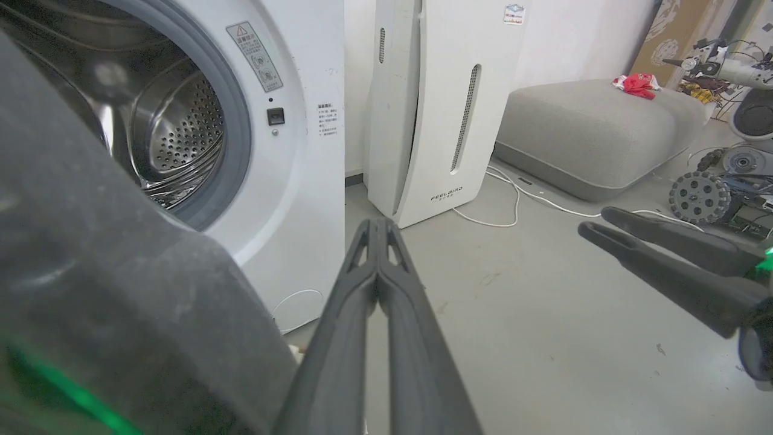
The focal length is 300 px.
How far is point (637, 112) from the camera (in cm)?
108.4
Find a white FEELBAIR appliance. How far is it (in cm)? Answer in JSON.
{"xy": [447, 41], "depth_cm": 65.5}
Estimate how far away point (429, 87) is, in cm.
70.2
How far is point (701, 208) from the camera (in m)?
1.064
